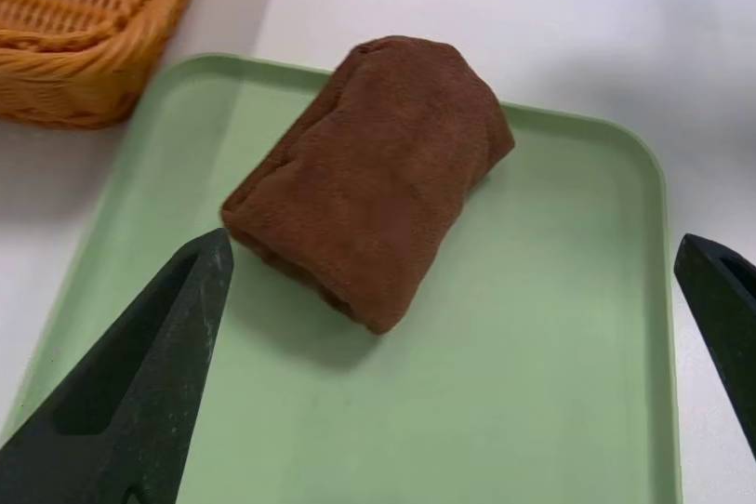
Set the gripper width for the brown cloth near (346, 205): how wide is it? 8.4 cm
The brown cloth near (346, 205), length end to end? 12.3 cm
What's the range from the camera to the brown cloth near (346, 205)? 22.9 cm
